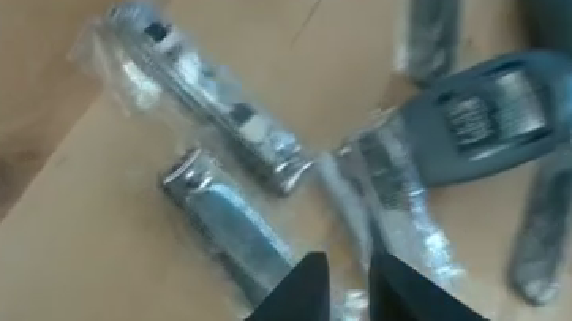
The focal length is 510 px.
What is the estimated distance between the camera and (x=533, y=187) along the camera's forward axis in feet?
0.805

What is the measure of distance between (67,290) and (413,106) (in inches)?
5.05

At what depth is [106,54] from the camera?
15.9 cm

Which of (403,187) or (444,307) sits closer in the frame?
(444,307)

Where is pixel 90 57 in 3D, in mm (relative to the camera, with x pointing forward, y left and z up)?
(157, 58, 31)

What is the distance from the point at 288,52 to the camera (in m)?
0.194

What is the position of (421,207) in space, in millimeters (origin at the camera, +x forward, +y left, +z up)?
(189, -51, -18)

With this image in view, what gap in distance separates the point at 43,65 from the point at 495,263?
0.189 meters

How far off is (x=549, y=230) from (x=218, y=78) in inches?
6.88

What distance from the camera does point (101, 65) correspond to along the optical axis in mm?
158

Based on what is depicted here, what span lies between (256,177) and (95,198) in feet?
0.169

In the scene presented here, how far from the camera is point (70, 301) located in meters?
0.135

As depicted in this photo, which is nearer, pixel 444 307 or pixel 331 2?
pixel 444 307

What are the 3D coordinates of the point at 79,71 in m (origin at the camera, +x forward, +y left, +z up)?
(0.154, 0.060, 0.026)

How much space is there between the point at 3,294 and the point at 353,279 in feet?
0.353

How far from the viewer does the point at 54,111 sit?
0.483 feet

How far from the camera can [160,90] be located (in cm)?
16.5

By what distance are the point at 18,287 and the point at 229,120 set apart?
7.9 cm

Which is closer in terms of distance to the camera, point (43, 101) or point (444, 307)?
point (444, 307)

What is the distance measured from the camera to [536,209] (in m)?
0.241

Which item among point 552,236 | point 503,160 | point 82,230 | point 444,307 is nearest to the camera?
point 444,307

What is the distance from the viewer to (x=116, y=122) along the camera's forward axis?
0.508 ft

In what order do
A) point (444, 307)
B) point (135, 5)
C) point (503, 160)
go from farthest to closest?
point (503, 160), point (135, 5), point (444, 307)
